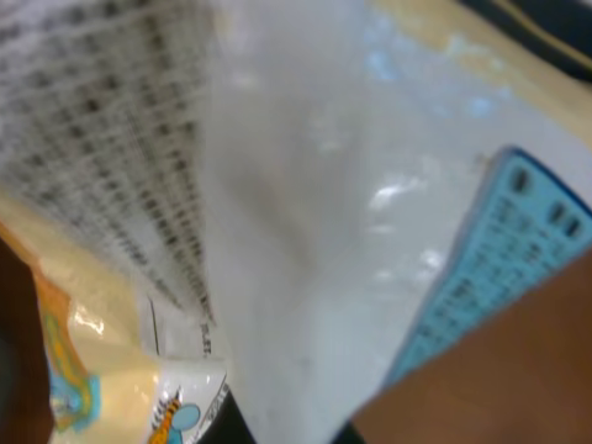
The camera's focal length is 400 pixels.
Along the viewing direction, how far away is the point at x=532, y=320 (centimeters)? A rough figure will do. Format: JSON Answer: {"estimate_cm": 65}
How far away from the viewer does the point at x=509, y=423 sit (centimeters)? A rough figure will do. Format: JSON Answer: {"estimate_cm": 56}
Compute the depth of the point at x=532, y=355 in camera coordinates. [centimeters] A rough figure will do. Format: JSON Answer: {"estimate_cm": 62}
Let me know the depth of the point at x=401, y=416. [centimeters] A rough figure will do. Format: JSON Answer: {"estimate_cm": 53}
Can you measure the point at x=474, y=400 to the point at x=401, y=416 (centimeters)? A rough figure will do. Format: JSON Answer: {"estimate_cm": 11}
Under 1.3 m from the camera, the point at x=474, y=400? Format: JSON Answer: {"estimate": true}
